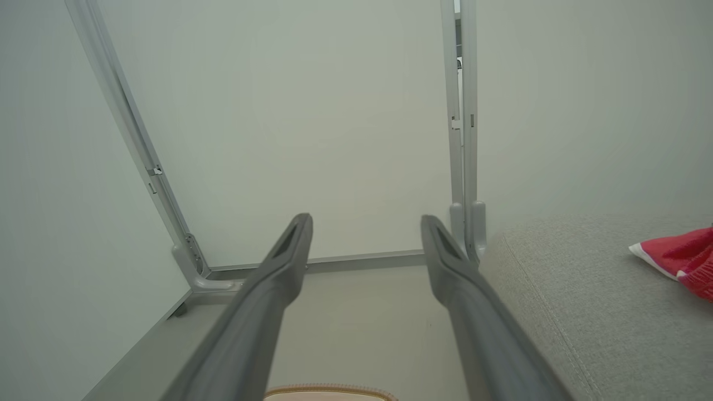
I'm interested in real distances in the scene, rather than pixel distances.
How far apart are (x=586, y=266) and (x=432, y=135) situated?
0.52m

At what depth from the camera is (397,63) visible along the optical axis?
2.371 ft

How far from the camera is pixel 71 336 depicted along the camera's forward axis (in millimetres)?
577

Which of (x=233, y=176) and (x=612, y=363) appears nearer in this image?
(x=612, y=363)

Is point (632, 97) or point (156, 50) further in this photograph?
point (156, 50)

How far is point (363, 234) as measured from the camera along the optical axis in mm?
922

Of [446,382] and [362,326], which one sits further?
[362,326]

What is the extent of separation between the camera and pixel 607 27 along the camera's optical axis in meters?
0.62

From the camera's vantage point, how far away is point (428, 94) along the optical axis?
74.1 centimetres

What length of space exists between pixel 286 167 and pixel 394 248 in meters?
0.45

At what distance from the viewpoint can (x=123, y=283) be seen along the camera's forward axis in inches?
27.90

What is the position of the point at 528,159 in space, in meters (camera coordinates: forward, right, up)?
(0.763, 0.488, 0.112)

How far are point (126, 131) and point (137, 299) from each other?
0.48 metres

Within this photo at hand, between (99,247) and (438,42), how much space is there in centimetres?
100.5

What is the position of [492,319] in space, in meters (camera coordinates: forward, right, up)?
(0.067, 0.034, -0.030)

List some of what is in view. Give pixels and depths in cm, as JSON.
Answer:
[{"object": "seat", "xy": [585, 289], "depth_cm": 31.2}]

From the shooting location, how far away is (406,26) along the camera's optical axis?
27.16 inches

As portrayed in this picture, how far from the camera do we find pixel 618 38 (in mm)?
628
